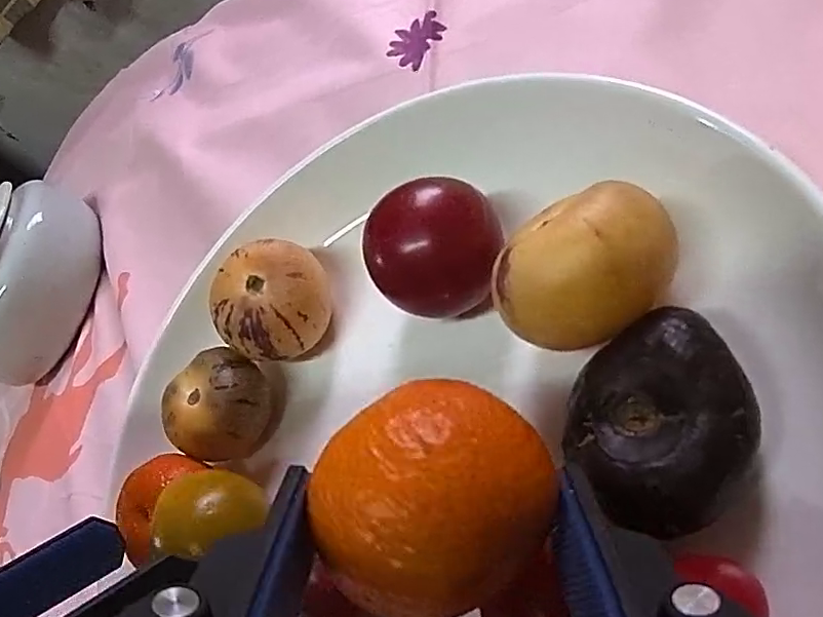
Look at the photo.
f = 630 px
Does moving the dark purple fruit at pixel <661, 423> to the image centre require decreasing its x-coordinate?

yes

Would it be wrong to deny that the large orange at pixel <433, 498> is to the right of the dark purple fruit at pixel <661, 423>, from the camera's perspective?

no

